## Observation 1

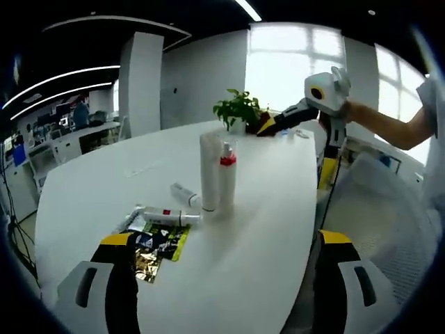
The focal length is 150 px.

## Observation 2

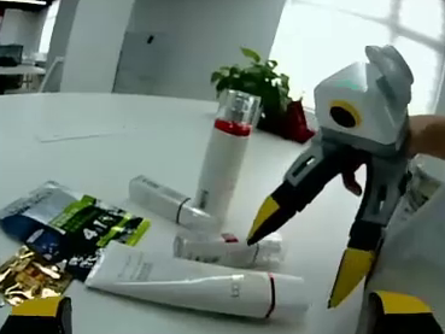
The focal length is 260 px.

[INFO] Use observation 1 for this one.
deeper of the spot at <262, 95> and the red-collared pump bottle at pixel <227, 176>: spot at <262, 95>
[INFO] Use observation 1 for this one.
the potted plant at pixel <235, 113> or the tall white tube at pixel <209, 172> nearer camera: tall white tube
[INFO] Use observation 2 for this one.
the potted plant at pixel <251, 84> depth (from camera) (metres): 1.0
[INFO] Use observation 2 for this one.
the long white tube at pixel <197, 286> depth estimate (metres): 0.2
